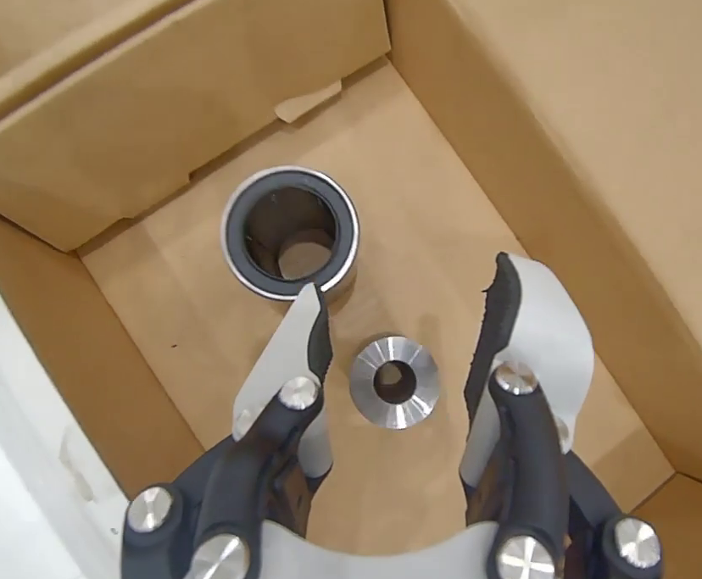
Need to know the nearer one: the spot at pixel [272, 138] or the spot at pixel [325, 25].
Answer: spot at pixel [325, 25]
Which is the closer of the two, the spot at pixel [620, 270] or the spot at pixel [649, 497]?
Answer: spot at pixel [620, 270]
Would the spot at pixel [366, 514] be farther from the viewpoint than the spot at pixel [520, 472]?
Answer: Yes.
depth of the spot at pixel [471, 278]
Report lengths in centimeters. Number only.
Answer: 21.5
